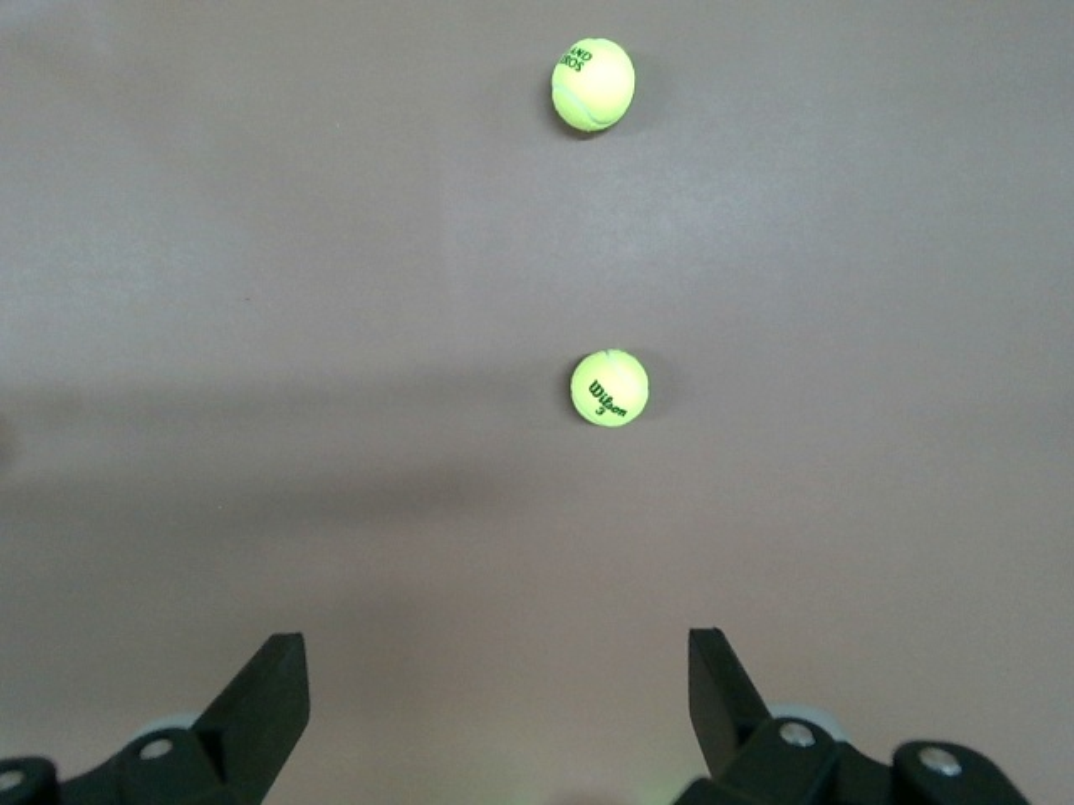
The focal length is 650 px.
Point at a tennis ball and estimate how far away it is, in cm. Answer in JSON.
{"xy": [594, 71], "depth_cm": 50.0}
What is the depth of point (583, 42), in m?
0.508
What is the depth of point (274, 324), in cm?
60.4
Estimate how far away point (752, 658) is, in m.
0.666
